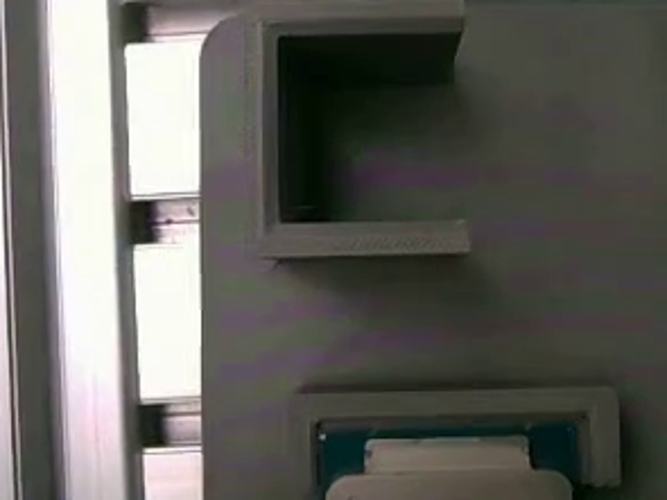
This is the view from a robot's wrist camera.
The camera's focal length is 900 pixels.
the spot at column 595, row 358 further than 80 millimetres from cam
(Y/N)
Y

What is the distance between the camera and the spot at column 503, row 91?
about 169 millimetres

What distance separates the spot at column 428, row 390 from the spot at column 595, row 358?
about 34 millimetres

